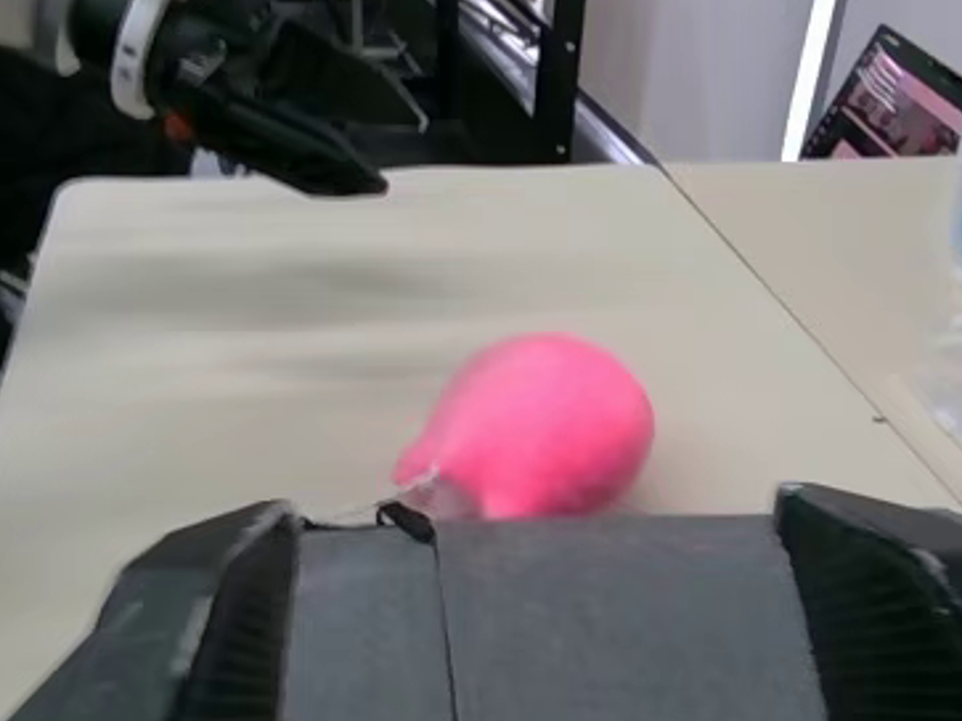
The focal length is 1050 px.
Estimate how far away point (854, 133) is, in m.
1.049
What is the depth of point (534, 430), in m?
0.364
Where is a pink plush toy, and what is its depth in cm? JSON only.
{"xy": [536, 430], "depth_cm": 36.4}
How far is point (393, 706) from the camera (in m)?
0.263
